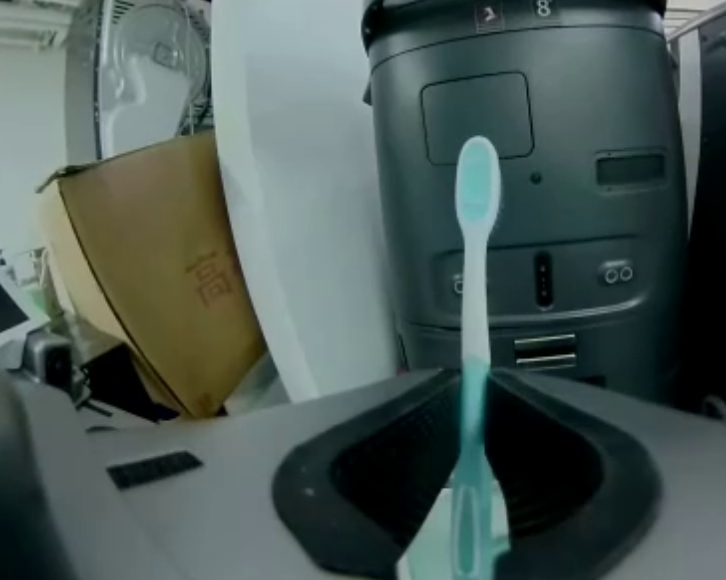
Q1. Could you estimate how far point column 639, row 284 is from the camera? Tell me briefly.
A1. Somewhere near 13.0 inches.

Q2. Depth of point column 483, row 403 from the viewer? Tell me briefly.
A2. Somewhere near 4.1 inches.

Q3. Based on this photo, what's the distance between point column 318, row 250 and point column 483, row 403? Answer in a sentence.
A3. It comes to 21.2 inches.

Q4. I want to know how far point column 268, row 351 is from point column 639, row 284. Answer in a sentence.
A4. The distance is about 27.9 inches.

